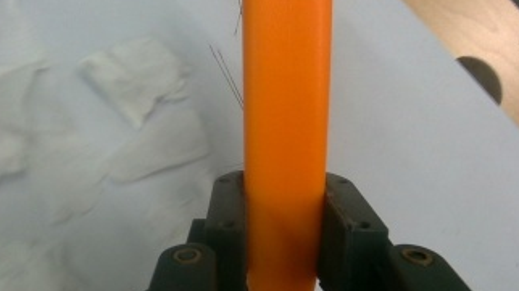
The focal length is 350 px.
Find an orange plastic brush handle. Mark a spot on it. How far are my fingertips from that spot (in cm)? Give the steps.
Where the fingertips would meet: at (276, 201), depth ~ 11.2 cm
Orange plastic brush handle: at (284, 150), depth ~ 8.8 cm
Ahead = object depth - fingertip depth = 8.8 - 11.2 = -2.4 cm
Right of the fingertips ~ 0.0 cm
Down from the fingertips ~ -1.4 cm
Total distance = sqrt(ahead**2 + right**2 + down**2) = sqrt((-2.4)**2 + 0.0**2 + (-1.4)**2) = 2.8 cm
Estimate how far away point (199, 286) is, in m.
0.062
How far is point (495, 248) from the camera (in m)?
0.219
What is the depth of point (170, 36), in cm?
20.9
